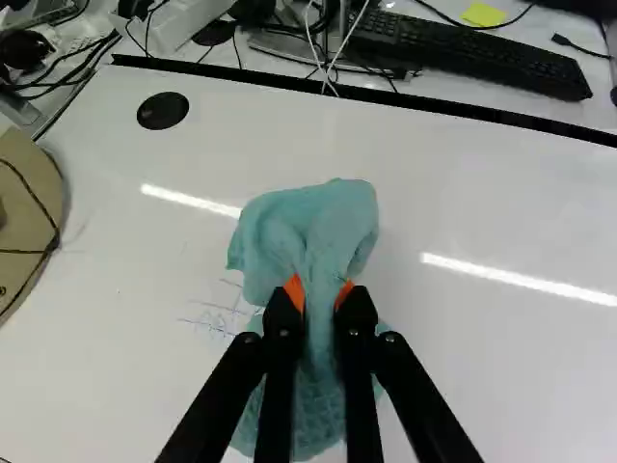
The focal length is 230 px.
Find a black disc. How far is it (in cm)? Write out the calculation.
Pixel: (164, 110)
Endpoints: (136, 117), (188, 104)
Size in the image = sqrt((188 - 136)^2 + (117 - 104)^2) = 54 px
Real size ≈ 9.0 cm
Distance from the camera = focal length * real size / size in the image = 230 * 9.0 / 54 = 38.3 cm
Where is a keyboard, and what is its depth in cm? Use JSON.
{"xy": [384, 34], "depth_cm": 40.9}
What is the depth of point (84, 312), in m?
0.281
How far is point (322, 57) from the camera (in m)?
0.414
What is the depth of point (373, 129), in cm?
38.0
